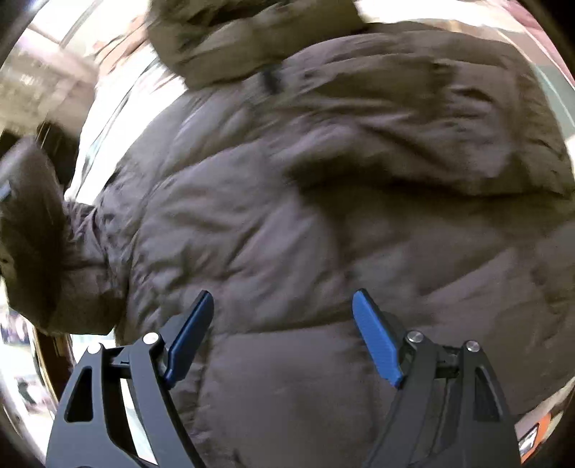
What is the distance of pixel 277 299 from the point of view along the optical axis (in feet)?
0.542

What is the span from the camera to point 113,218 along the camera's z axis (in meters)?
0.241

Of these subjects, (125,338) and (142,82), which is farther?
(142,82)

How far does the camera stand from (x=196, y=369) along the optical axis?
170mm

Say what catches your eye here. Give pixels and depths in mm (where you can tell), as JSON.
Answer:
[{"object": "large brown puffer jacket", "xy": [323, 201], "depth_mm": 169}, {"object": "fur-trimmed hood", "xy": [32, 230]}]

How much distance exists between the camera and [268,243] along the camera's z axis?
176 mm

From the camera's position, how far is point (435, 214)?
14.0 centimetres

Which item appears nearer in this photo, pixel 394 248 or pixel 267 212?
pixel 394 248

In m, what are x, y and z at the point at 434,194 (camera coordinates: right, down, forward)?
(0.116, -0.032, 0.140)

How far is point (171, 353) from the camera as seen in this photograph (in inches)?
2.49

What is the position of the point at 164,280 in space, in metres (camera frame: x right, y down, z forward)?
(-0.120, 0.045, 0.196)

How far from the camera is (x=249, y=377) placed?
15.6 cm

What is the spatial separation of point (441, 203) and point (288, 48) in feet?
0.697

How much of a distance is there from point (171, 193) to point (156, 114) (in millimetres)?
192

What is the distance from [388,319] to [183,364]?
0.278 ft

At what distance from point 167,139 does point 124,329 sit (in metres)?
0.245

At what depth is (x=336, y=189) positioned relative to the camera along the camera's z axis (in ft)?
0.547

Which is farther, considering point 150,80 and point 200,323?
point 150,80
